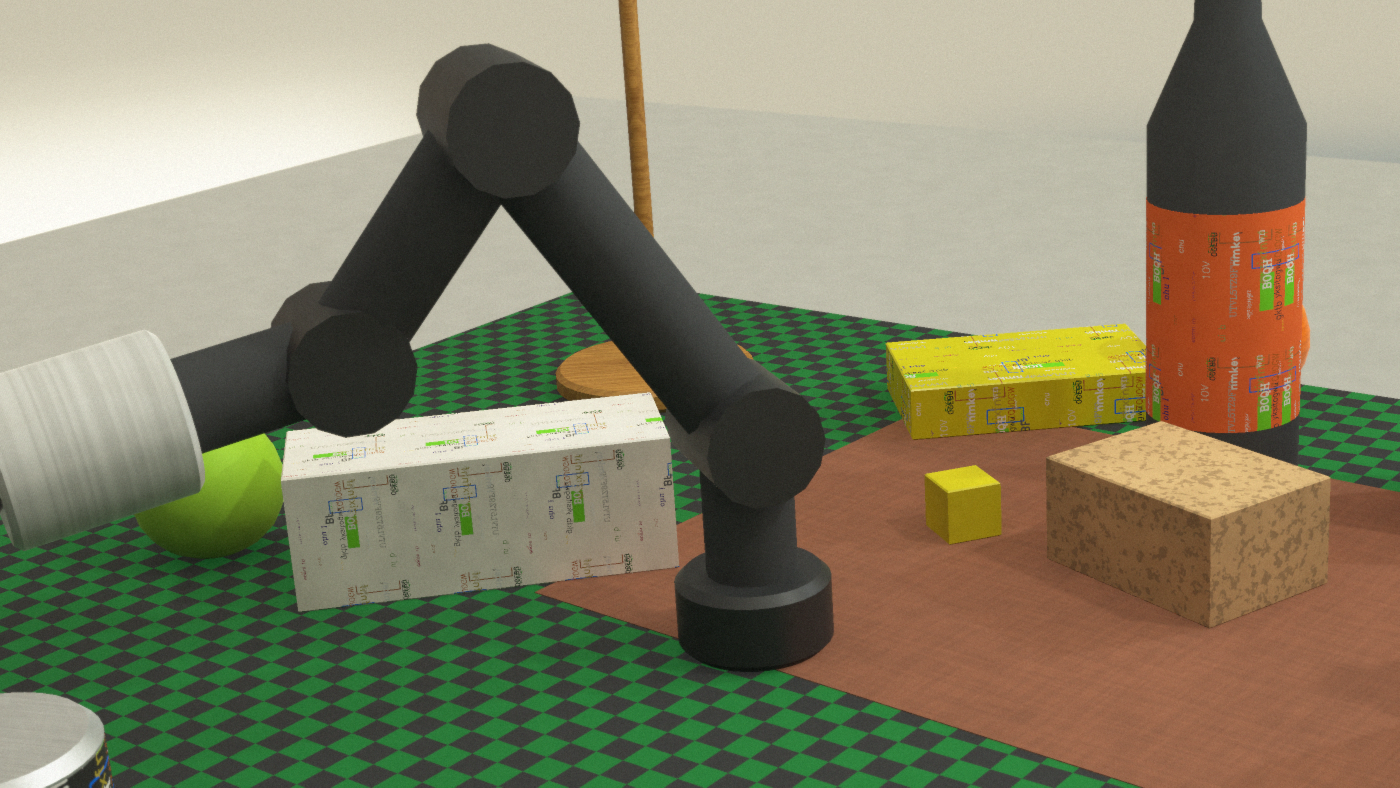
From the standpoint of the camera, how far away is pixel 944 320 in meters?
4.33

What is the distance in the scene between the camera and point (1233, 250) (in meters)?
1.00

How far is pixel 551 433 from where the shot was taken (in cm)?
101.0

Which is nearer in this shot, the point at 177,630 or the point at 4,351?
the point at 177,630

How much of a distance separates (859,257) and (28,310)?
6.357 ft

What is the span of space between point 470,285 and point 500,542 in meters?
3.88

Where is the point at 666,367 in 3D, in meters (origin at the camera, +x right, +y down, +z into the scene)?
(-0.014, -0.011, 0.861)

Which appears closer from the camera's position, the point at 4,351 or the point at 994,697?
the point at 994,697

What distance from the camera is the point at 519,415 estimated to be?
103.9 cm

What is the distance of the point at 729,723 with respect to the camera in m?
0.86

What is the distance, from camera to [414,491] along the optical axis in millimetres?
984

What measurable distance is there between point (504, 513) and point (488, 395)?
12.24 inches

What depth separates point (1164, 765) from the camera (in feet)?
2.63

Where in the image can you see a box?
(1188, 522)

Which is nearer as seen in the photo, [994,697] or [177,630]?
[994,697]

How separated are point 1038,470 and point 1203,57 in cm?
23.9

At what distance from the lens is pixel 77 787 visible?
628mm

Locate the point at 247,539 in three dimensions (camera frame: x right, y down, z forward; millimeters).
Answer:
(-227, 73, 1052)
